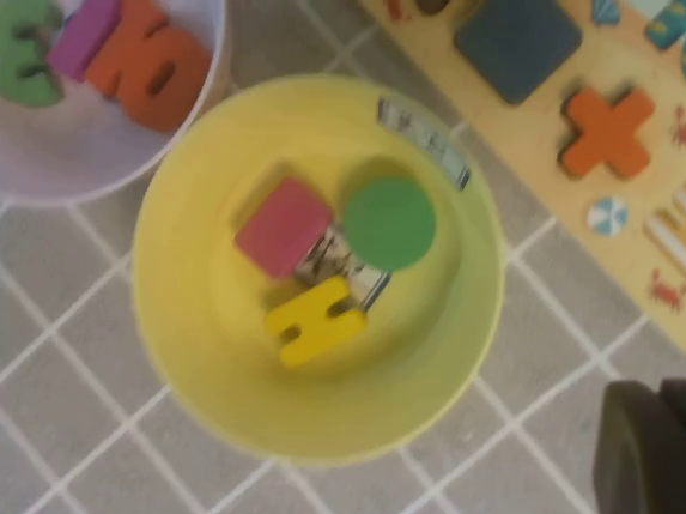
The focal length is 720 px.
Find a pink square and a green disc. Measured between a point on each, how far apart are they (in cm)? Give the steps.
Pink square: at (284, 228), depth ≈ 26.5 cm
Green disc: at (390, 223), depth ≈ 26.1 cm
Gap in the image plane ≈ 3.9 cm
Depth gap = 26.5 − 26.1 = 0.4 cm
Total distance = √(gap in the image plane² + depth gap²) = √(3.9² + 0.4²) = 3.9 cm
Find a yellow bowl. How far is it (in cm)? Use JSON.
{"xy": [192, 301], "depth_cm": 26.3}
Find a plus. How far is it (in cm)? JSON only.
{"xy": [607, 128], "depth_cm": 25.2}
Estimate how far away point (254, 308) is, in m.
0.278
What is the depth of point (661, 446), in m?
0.091
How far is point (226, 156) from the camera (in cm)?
25.4
